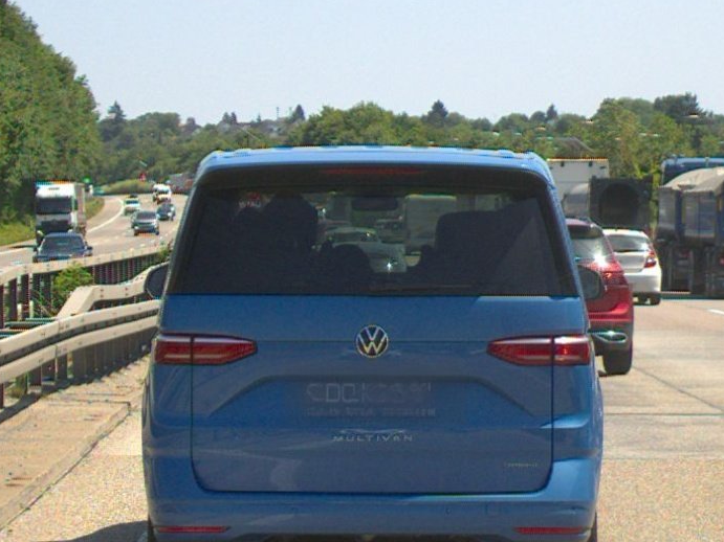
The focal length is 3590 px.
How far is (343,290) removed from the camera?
1408cm

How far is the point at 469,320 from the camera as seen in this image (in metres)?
13.9

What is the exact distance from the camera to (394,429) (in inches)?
550

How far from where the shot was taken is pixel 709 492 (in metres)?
20.5

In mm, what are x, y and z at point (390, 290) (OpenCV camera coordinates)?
(112, 76, 14022)

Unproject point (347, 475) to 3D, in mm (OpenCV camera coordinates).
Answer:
(-58, 790, 13953)

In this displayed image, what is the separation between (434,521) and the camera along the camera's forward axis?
45.5 feet

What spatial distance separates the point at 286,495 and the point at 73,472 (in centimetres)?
694

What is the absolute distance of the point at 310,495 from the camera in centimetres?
1397

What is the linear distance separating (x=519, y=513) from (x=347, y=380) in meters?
0.84

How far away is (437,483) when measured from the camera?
45.8 feet

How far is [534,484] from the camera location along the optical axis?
1397 cm

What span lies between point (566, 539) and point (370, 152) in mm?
1744

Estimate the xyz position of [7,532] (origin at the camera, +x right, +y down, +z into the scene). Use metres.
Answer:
(-1.71, 1.25, 17.35)

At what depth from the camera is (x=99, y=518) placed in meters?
18.7
